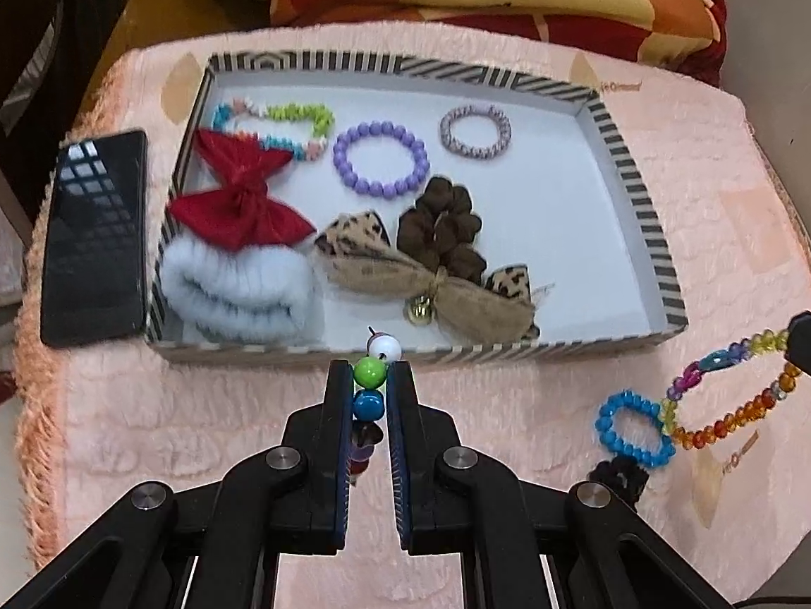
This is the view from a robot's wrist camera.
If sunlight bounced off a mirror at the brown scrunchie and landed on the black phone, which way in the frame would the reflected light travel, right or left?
left
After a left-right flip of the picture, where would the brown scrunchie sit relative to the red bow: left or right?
left
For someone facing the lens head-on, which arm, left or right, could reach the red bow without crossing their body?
right
